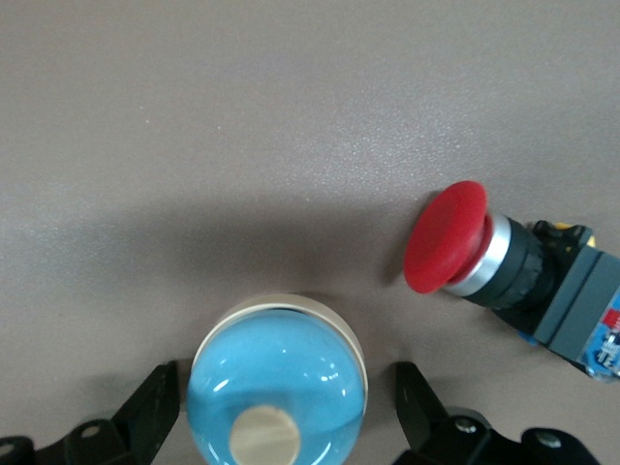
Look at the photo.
<question>Is there a red push button in view? Reply YES or NO.</question>
<answer>YES.</answer>
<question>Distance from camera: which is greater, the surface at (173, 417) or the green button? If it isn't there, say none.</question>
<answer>none</answer>
<question>Where along the depth axis is the surface at (151, 216), counting from the camera? Roughly is fine.</question>
<answer>14 centimeters.</answer>
<question>For this image, determine the depth of the blue bell. Roughly is fine. If it isn't there, say none.</question>
<answer>11 centimeters.</answer>
